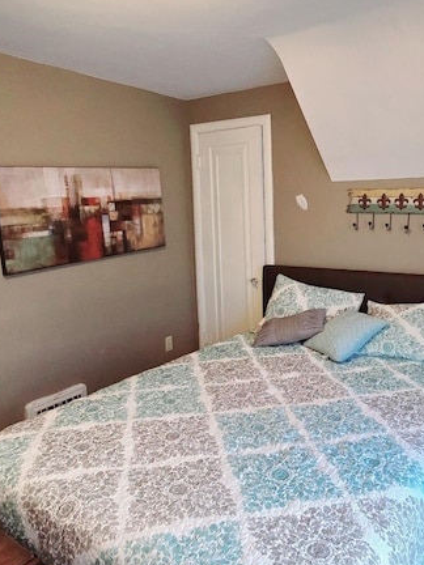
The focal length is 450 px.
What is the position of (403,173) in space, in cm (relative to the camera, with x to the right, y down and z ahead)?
(125, -72, 271)

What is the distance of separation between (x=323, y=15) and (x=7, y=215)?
6.85 feet

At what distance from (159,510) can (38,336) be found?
1.96m

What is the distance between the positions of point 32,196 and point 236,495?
2243mm

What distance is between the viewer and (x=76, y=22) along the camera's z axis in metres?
2.23

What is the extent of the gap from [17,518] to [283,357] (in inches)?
55.9

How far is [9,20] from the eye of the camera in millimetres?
2215

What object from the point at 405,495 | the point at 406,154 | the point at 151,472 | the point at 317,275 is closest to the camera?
the point at 405,495

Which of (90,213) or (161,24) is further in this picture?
(90,213)

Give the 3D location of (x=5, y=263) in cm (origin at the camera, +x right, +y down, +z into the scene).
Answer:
(-118, -13, 284)

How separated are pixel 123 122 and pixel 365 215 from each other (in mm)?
1900

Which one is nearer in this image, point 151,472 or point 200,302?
point 151,472

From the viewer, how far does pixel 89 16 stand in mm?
2147

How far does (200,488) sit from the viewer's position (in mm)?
1430

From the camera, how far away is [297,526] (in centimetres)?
122

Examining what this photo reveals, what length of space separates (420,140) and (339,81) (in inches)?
23.6

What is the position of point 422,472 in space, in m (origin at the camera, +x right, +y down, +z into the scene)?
(0.69, 0.62, 1.41)

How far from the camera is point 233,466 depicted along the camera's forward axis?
154cm

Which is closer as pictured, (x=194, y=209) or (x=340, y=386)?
(x=340, y=386)

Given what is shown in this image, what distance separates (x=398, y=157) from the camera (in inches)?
104

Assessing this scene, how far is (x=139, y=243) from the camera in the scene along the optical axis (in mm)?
3551

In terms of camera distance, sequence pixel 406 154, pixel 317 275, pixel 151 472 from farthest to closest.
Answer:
pixel 317 275
pixel 406 154
pixel 151 472

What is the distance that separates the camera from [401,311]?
8.14 feet
